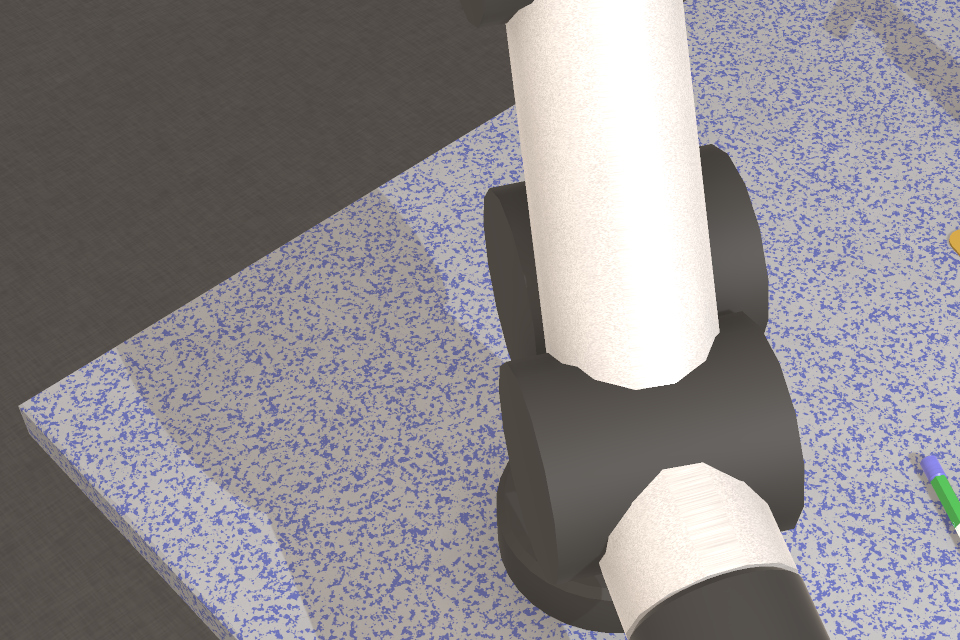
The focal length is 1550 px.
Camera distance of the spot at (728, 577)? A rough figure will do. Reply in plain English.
Measured from the camera, the spot at (728, 577) is 21 inches away.
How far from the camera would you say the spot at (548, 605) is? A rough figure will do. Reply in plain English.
The depth of the spot at (548, 605) is 29 inches.
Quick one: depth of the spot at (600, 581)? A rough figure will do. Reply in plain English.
From the look of it, the spot at (600, 581) is 28 inches from the camera.
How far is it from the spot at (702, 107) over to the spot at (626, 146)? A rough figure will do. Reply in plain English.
The straight-line distance between the spot at (702, 107) and the spot at (626, 146) is 18 inches.
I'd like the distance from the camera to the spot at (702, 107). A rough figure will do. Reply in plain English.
Looking through the camera, the spot at (702, 107) is about 40 inches away.
